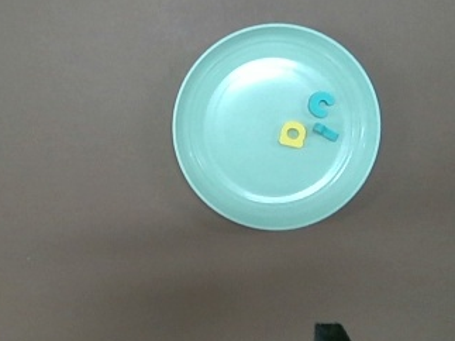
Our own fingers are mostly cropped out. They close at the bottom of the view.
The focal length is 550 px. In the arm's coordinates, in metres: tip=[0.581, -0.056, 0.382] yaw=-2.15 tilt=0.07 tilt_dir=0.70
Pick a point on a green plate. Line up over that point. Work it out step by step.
Green plate: at (251, 83)
Going straight down, the gripper lands at: (204, 166)
Error right in the image ≈ 0.047 m
Error up in the image ≈ 0.080 m
Image right, in the arm's axes = (cos(yaw), sin(yaw)) = (cos(-2.15), sin(-2.15)) = (-0.547, -0.837)
Image up, in the arm's axes = (-sin(yaw), cos(yaw)) = (0.837, -0.547)
Move = error right × image right + error up × image up = 0.047 × (-0.547, -0.837) + 0.080 × (0.837, -0.547) = (0.041, -0.083) m
Target = tip + move = (0.581, -0.056) + (0.041, -0.083) = (0.622, -0.139) m
Distance to move = √(0.041² + (-0.083)²) = 0.093 m
Lined up before moving (within 0.02 m)? 0.093 ≥ 0.02, so no
